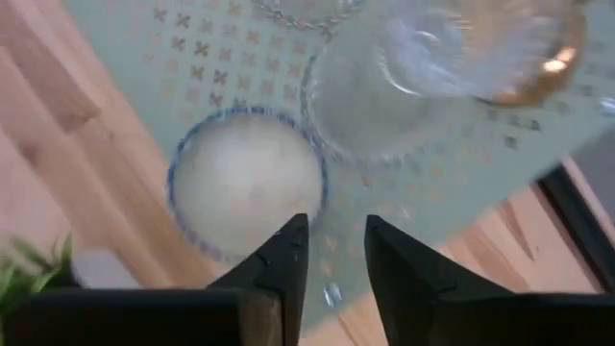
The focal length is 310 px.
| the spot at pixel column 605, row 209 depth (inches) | 12.3 |
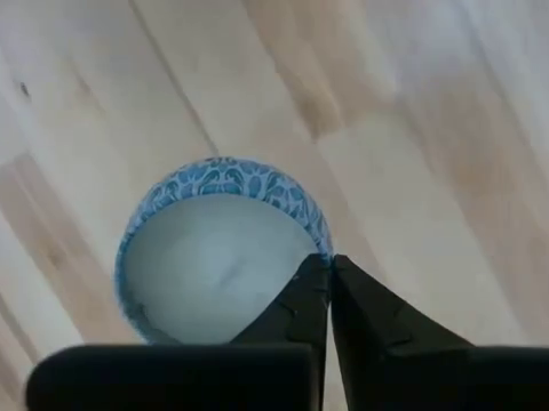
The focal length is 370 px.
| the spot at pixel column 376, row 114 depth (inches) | 6.5 |
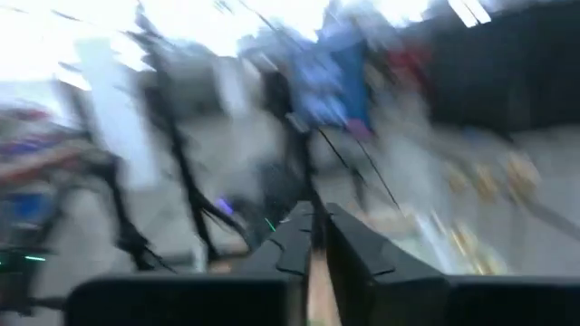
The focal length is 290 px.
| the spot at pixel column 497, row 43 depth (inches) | 63.7 |
